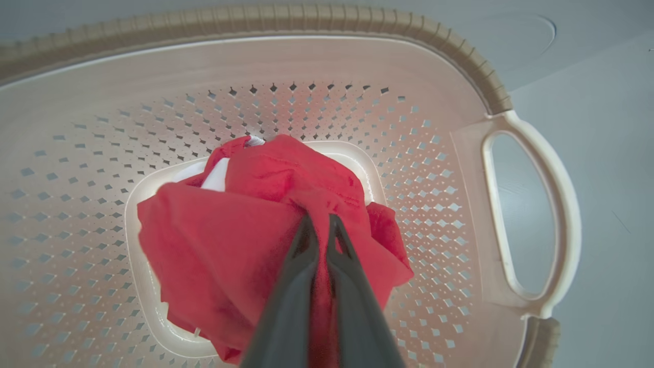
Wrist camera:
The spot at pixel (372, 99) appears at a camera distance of 15.2 cm.
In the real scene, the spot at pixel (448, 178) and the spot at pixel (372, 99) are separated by 6.5 cm, point to point.
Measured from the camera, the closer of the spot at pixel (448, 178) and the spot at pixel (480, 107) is the spot at pixel (480, 107).
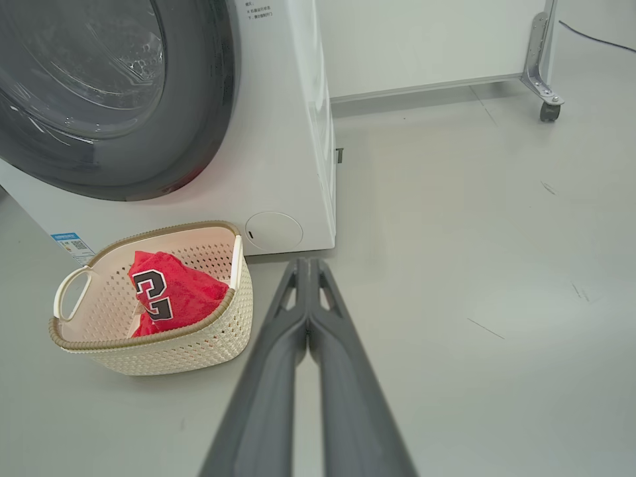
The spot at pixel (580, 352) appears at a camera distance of 46.2 cm.
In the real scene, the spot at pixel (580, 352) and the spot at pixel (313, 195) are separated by 45.2 cm, point to point.
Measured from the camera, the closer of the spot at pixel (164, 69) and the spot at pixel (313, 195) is the spot at pixel (164, 69).
